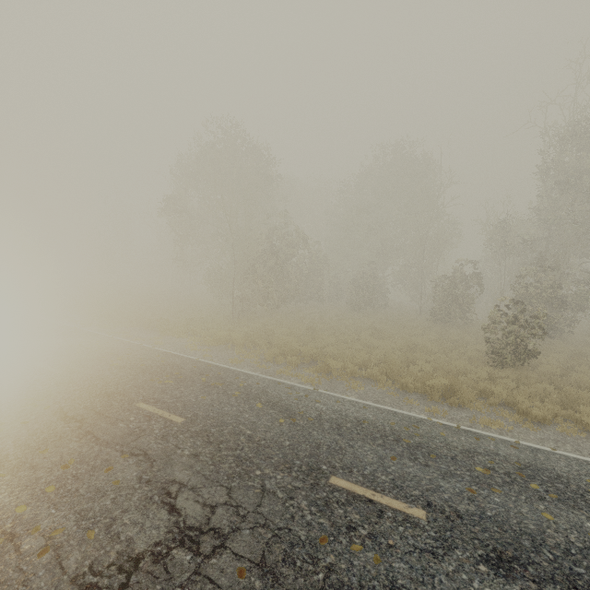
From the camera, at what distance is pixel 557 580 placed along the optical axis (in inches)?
142

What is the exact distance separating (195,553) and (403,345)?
12411mm

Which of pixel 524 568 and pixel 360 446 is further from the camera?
pixel 360 446

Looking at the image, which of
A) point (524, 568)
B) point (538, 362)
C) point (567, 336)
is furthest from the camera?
point (567, 336)

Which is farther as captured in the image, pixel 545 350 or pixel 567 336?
pixel 567 336

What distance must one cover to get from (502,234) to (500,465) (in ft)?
64.9

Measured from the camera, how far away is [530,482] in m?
5.38

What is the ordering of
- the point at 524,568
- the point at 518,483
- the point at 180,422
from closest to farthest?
the point at 524,568
the point at 518,483
the point at 180,422

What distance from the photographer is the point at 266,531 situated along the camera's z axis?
403 cm

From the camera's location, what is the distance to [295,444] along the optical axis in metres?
6.00

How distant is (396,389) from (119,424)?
8.04m

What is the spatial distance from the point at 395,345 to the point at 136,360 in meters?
11.5

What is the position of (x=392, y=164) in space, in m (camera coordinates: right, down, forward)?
(9.72, -13.03, 29.47)

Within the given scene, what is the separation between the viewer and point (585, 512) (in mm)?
4738

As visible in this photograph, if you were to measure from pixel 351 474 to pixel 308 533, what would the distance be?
57.5 inches

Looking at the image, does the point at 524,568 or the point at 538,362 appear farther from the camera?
the point at 538,362

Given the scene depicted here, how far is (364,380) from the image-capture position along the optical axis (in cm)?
1055

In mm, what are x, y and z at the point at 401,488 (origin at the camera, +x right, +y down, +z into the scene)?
(1798, 3261, 4980)

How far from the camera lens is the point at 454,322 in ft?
74.2

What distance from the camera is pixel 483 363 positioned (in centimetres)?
1273

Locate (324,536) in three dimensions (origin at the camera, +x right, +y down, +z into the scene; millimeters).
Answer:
(405, 3261, 3990)

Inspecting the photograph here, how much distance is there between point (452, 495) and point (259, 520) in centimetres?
319
